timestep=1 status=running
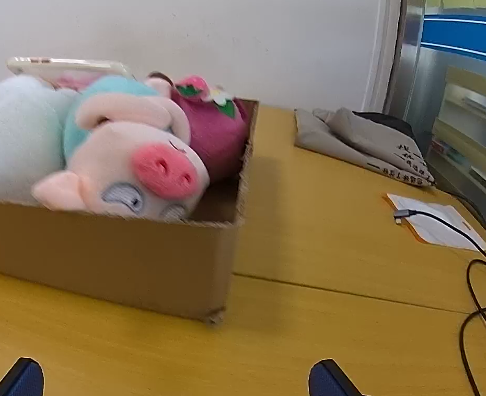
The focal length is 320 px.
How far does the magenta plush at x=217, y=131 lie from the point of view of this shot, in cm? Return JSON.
{"result_cm": 30.8}
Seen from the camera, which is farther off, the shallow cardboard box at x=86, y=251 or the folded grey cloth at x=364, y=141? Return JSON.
{"result": "folded grey cloth"}
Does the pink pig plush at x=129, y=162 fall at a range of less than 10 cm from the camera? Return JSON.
{"result": false}
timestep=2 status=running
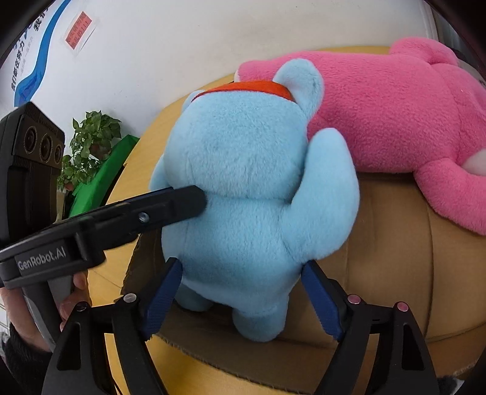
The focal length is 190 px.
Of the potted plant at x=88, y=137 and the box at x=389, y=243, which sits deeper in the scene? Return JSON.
{"result": "potted plant"}
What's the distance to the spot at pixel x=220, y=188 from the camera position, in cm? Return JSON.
{"result_cm": 10.0}
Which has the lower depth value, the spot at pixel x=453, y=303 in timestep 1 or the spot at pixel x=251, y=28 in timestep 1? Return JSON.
{"result": "spot at pixel x=453, y=303 in timestep 1"}
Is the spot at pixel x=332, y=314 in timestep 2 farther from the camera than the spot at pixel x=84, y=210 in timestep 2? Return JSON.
{"result": false}
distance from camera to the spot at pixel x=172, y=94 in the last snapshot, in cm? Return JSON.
{"result_cm": 71.5}
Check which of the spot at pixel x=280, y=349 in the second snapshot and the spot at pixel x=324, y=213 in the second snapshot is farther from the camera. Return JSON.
{"result": "spot at pixel x=280, y=349 in the second snapshot"}
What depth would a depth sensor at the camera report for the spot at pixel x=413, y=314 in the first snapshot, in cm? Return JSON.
{"result_cm": 24.4}
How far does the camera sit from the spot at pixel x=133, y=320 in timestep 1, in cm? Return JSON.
{"result_cm": 19.5}
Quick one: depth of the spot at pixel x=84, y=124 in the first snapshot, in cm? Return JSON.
{"result_cm": 20.1}
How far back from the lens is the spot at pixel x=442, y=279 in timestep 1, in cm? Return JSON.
{"result_cm": 29.6}
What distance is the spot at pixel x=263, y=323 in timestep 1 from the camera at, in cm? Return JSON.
{"result_cm": 22.0}
